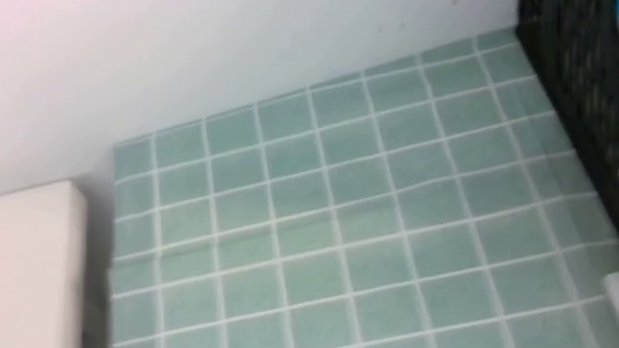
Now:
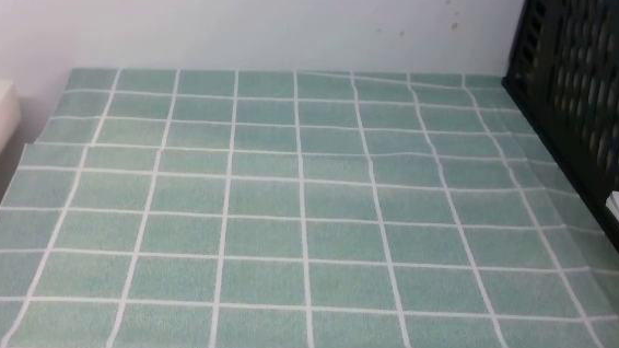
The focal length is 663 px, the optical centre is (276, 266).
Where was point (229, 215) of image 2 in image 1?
[289, 306]
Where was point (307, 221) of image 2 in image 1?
[354, 296]
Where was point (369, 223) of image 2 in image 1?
[406, 285]
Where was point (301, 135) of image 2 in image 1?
[330, 180]
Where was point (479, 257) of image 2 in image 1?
[506, 303]
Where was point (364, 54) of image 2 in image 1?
[370, 51]
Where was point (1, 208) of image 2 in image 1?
[114, 345]
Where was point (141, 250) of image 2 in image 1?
out of view
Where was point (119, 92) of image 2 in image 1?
[161, 170]
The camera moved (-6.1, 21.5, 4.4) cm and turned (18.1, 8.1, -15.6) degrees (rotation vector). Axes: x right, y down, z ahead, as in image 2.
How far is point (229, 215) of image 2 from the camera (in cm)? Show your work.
Match in image 1: (289, 306)
Lens distortion: small
Without the rotation = (289, 306) rotated by (-18.1, -8.1, 15.6) degrees = (150, 516)
Shift in y = 516 - 215 = 301 px
Pixels from centre = 516 - 266 = 250 px
Depth = (focal length * move down - pixels from centre * move ahead) / shift = (663 * 21.5 - 250 * 4.4) / 301 = (14254.5 - 1100) / 301 = 13154.5 / 301 = 43.7 cm
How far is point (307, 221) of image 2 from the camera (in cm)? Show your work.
Match in image 1: (354, 296)
Lens distortion: small
Without the rotation = (354, 296) rotated by (-18.1, -8.1, 15.6) degrees = (221, 522)
Shift in y = 522 - 221 = 301 px
Pixels from centre = 522 - 266 = 256 px
Depth = (focal length * move down - pixels from centre * move ahead) / shift = (663 * 21.5 - 256 * 4.4) / 301 = (14254.5 - 1126.4) / 301 = 13128.1 / 301 = 43.6 cm
